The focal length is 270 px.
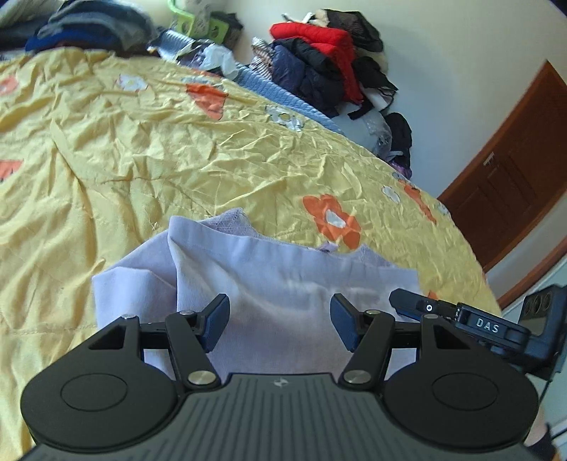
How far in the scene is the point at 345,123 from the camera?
1505 millimetres

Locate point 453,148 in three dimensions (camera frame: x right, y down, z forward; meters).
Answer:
(1.362, -0.688, 1.683)

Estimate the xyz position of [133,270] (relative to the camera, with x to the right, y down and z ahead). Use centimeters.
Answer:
(-8.9, 2.1, 14.3)

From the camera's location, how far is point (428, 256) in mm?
453

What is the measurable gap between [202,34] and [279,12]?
2.408 ft

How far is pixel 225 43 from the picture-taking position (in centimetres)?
181.1

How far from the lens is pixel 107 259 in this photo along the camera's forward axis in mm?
165

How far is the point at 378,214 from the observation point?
441 millimetres

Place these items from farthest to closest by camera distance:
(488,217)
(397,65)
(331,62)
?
(488,217), (397,65), (331,62)

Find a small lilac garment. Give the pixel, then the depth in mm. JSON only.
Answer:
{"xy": [269, 277], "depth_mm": 227}

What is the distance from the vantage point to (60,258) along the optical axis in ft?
0.463

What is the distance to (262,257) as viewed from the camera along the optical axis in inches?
9.25

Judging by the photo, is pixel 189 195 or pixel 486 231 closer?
pixel 189 195

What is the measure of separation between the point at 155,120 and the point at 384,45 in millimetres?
2045

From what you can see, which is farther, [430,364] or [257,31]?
[257,31]

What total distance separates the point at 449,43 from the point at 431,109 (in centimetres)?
60.6

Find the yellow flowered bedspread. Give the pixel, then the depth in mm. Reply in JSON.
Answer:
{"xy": [141, 149], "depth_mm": 249}

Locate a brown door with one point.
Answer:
[513,166]

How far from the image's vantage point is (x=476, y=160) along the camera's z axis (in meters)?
1.616

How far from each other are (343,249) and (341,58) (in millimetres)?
1351
